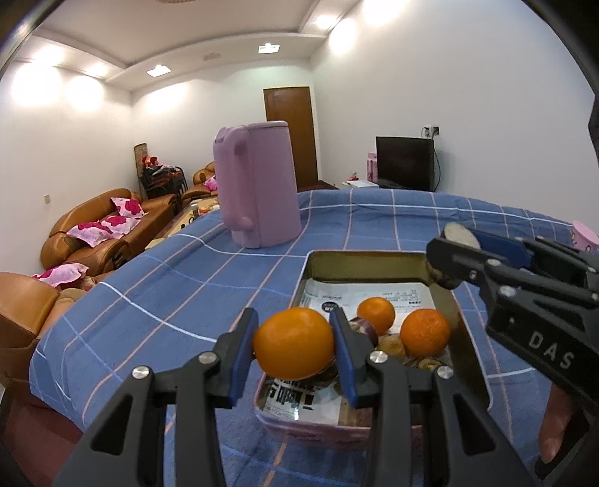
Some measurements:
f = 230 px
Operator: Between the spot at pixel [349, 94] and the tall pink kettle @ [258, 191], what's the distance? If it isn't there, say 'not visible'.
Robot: 300 centimeters.
